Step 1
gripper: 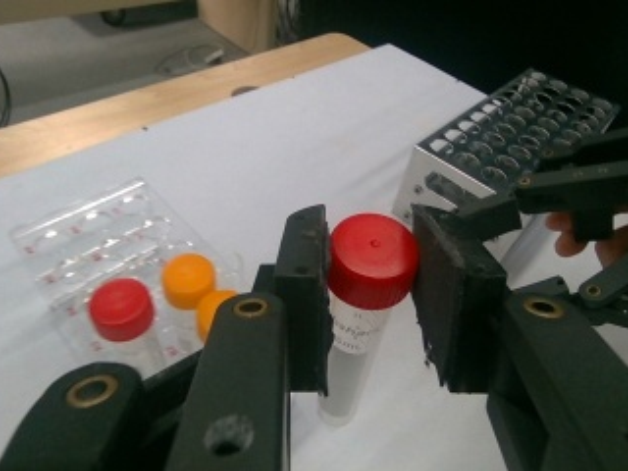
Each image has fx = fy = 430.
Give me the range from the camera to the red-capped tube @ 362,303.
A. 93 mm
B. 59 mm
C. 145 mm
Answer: A
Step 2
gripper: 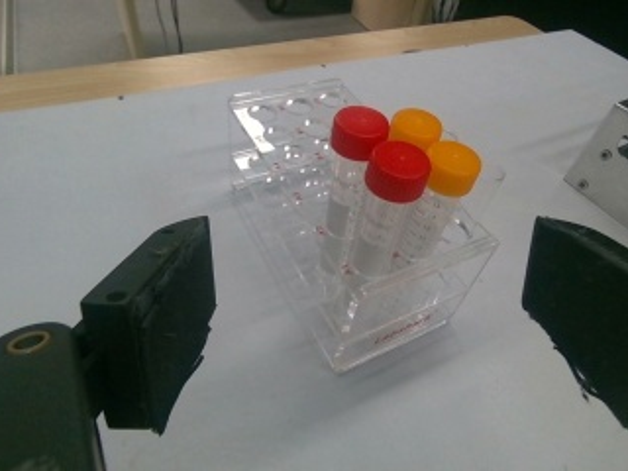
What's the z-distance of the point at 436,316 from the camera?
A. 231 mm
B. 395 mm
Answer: A
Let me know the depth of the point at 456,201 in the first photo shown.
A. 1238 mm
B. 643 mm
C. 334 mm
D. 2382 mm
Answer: C
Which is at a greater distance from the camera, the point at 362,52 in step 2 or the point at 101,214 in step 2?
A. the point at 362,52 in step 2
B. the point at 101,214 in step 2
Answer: A
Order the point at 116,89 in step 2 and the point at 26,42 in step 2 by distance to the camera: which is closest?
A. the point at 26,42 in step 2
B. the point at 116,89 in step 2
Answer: B
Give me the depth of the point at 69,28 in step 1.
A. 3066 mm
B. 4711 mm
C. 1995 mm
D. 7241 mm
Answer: C
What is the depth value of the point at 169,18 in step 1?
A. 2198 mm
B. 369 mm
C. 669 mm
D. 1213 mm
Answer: A
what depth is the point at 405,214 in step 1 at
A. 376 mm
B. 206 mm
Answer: A
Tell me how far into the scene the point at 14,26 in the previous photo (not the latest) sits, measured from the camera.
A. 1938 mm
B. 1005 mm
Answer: A
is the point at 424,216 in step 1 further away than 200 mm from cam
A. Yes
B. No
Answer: B
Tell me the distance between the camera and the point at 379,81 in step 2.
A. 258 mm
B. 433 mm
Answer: B
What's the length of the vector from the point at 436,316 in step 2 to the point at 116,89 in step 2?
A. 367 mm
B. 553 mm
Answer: A
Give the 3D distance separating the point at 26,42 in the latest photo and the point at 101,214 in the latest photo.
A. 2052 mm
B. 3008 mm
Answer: A
